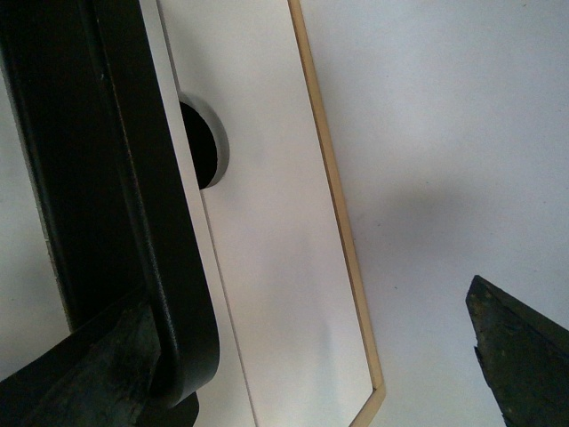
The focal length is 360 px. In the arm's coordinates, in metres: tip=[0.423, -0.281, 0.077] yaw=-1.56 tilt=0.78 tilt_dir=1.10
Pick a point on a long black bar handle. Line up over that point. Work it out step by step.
Long black bar handle: pixel (143, 178)
Spot straight below the gripper: (449, 224)
Gap right in the image ≈ -0.021 m
Gap up in the image ≈ 0.030 m
Image right, in the arm's axes = (cos(yaw), sin(yaw)) = (cos(-1.56), sin(-1.56)) = (0.011, -1.000)
Image up, in the arm's axes = (-sin(yaw), cos(yaw)) = (1.000, 0.011)
Move = gap right × image right + gap up × image up = -0.021 × (0.011, -1.000) + 0.030 × (1.000, 0.011) = (0.030, 0.021) m
New position = tip + move = (0.423, -0.281) + (0.030, 0.021) = (0.453, -0.260) m
Length of the move = √(0.030² + 0.021²) = 0.037 m
Lined up before moving (within 0.02 m)? 0.037 ≥ 0.02, so no
